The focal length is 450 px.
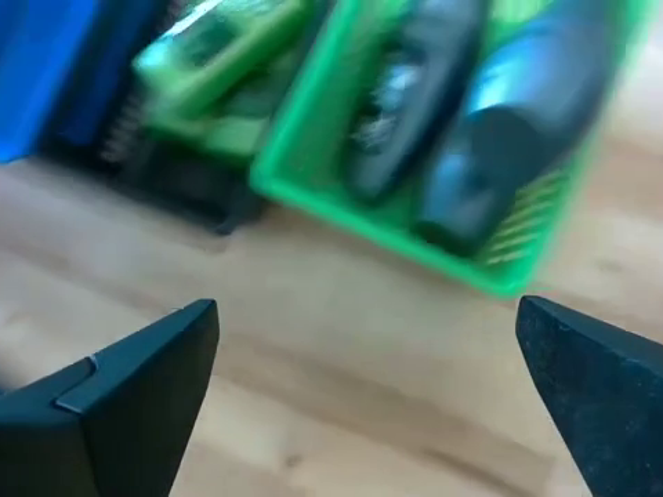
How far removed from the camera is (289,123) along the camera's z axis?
0.603 feet

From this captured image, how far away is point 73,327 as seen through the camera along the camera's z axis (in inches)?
9.79

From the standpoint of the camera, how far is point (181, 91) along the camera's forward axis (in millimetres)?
200

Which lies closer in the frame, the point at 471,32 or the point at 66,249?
the point at 471,32

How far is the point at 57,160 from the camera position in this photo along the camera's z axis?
0.21 m

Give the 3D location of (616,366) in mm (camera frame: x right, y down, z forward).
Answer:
(48, 20, 75)

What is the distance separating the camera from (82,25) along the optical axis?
0.693ft

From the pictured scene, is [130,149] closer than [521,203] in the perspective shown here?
No

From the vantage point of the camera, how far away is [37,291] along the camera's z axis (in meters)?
0.26

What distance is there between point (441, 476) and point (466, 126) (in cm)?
15.5

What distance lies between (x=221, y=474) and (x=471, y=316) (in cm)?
14.4

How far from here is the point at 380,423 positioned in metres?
0.21

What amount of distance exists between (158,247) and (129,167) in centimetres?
4.8

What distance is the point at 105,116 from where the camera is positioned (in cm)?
23.3

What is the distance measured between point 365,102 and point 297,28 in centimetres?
4.8

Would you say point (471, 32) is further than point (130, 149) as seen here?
No

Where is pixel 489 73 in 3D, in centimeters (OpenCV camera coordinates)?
(5.3, -5.9, 15.0)

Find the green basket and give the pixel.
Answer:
(352, 228)
